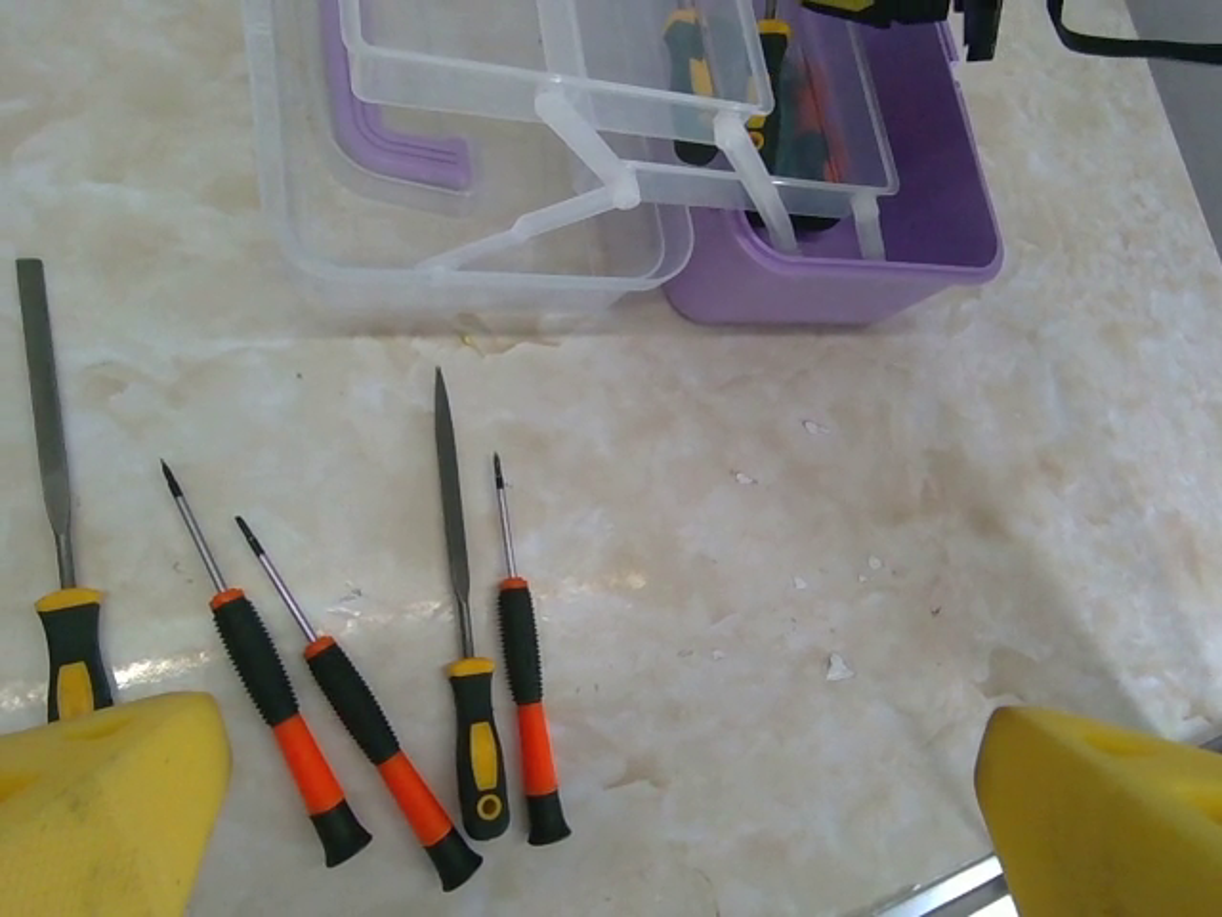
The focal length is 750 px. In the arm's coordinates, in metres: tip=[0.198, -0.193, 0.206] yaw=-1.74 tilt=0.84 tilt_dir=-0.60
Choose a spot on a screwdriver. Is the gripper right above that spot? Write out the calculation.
Screwdriver: at (337, 677)
Going straight down, the gripper lands at: (373, 706)
Gap right in the image: about -0.013 m
Gap up in the image: about 0.010 m
Image right, in the arm's axes = (cos(yaw), sin(yaw)) = (cos(-1.74), sin(-1.74)) = (-0.168, -0.986)
Image up, in the arm's axes = (-sin(yaw), cos(yaw)) = (0.986, -0.168)
Move = gap right * image right + gap up * image up = -0.013 * (-0.168, -0.986) + 0.010 * (0.986, -0.168) = (0.012, 0.011) m
Target = tip + move = (0.198, -0.193) + (0.012, 0.011) = (0.210, -0.182) m
Length of the move = sqrt(0.012^2 + 0.011^2) = 0.016 m
Lined up (within 0.02 m)? 0.016 < 0.02, so yes
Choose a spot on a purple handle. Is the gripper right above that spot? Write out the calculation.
Purple handle: at (426, 161)
Going straight down, the gripper lands at: (373, 706)
Gap right in the image: about 0.003 m
Gap up in the image: about 0.221 m
Image right, in the arm's axes = (cos(yaw), sin(yaw)) = (cos(-1.74), sin(-1.74)) = (-0.168, -0.986)
Image up, in the arm's axes = (-sin(yaw), cos(yaw)) = (0.986, -0.168)
Move = gap right * image right + gap up * image up = 0.003 * (-0.168, -0.986) + 0.221 * (0.986, -0.168) = (0.217, -0.040) m
Target = tip + move = (0.198, -0.193) + (0.217, -0.040) = (0.415, -0.233) m
Length of the move = sqrt(0.217^2 + (-0.040)^2) = 0.221 m
Lined up (within 0.02 m)? 0.221 >= 0.02, so no
